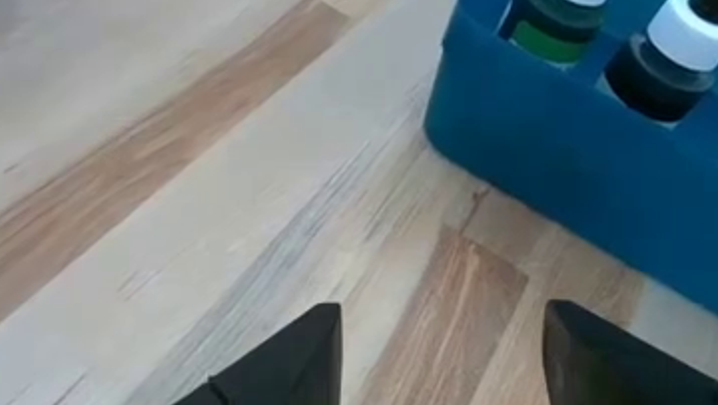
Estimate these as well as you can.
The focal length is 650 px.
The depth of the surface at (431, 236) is 25 centimeters.
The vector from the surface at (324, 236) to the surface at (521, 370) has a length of 9 centimeters.
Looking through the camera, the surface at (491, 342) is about 23 centimeters away.
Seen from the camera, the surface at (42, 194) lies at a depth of 22 centimeters.
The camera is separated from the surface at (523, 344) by 23 centimeters.
